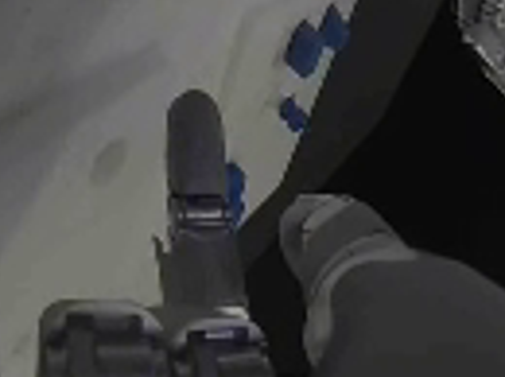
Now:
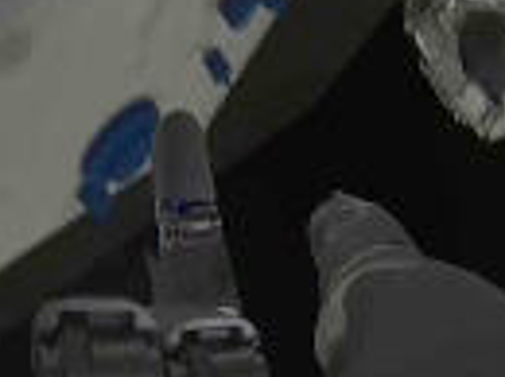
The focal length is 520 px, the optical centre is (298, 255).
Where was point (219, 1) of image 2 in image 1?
[285, 54]
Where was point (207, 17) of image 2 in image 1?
[276, 72]
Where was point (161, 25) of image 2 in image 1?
[235, 93]
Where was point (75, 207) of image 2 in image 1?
hidden
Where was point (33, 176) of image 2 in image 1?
[137, 267]
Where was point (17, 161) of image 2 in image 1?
[122, 257]
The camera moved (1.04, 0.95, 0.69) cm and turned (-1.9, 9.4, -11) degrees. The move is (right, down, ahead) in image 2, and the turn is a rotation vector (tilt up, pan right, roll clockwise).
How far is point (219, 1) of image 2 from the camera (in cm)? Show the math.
Match in image 1: (285, 54)
Lens distortion: too large to triangulate
Depth by eye ≈ 29.9 cm
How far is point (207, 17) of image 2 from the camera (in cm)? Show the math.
Match in image 1: (276, 72)
Lens distortion: too large to triangulate
Depth by eye ≈ 31.1 cm
